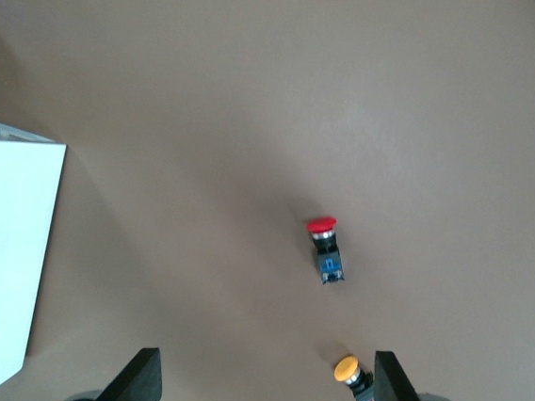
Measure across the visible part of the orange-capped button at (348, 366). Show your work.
Actual size ~ 4.1 cm
Opposite edges: (336, 380), (357, 358)
Apparent size = sqrt((357 - 336)**2 + (380 - 358)**2) = 30 px
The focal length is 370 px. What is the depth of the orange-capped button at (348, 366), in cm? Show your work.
Depth = focal length * actual size / apparent size = 370 * 4.1 / 30 = 50.6 cm
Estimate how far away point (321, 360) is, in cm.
51.9
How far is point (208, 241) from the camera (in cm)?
49.7
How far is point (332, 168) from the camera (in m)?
0.47
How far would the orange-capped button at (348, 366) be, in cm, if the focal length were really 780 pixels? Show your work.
Depth = focal length * actual size / apparent size = 780 * 4.1 / 30 = 106.6 cm
